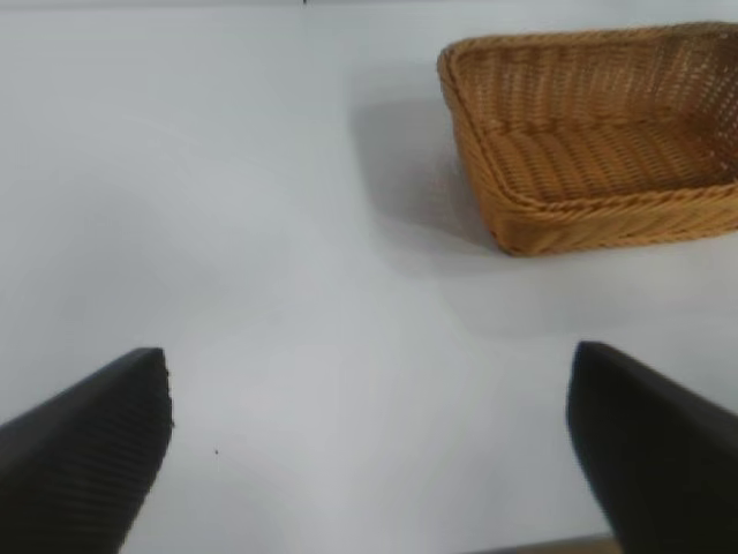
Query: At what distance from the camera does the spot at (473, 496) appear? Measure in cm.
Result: Roughly 36.1 centimeters.
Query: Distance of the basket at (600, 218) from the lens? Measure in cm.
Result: I'd say 39.0 centimeters.
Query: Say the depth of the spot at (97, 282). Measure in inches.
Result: Somewhere near 16.9 inches.
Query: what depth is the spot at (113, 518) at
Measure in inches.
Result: It's roughly 4.0 inches from the lens.
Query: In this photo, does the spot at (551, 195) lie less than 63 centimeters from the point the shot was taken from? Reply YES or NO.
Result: YES
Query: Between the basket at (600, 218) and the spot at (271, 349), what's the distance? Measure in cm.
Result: Just about 23.6 centimeters.
